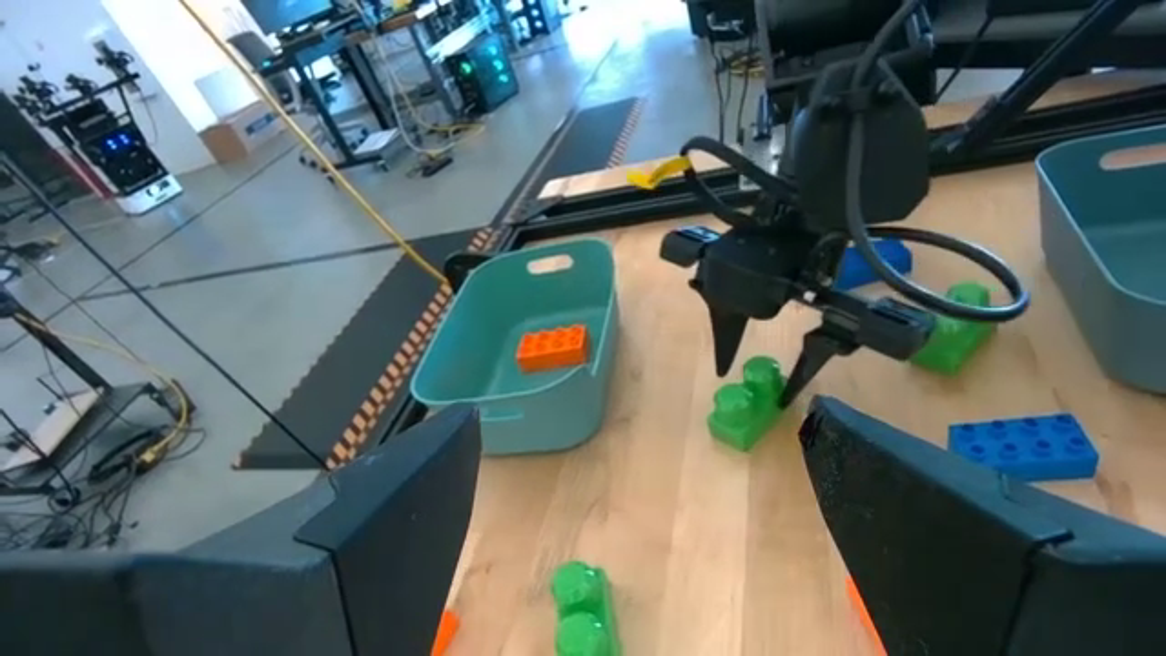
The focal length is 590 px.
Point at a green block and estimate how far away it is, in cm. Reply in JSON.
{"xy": [580, 589], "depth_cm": 32.9}
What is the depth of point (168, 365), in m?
2.984
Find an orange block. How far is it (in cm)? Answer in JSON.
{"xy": [552, 348], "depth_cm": 54.3}
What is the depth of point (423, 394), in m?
0.461
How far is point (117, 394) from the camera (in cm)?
256.2
